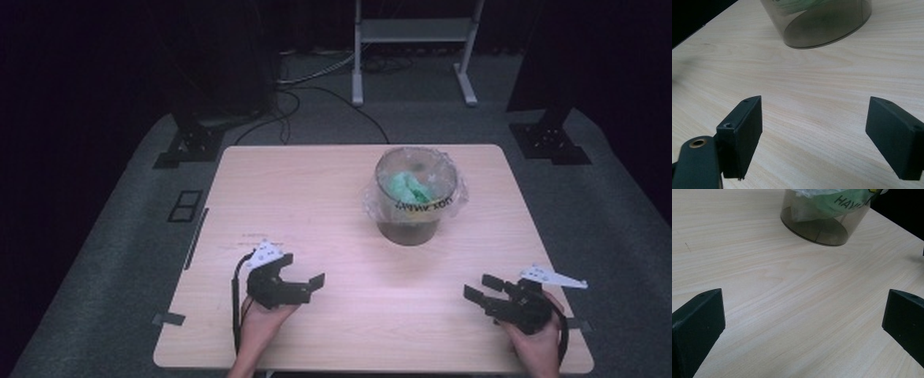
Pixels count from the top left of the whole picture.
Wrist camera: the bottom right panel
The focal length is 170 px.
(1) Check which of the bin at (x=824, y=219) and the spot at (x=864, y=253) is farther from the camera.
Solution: the spot at (x=864, y=253)
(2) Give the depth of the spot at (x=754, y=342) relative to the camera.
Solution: 14.9 cm
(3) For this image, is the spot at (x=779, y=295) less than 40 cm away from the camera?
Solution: yes
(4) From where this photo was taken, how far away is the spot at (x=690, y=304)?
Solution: 6.9 cm
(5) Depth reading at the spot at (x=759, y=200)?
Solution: 34.6 cm
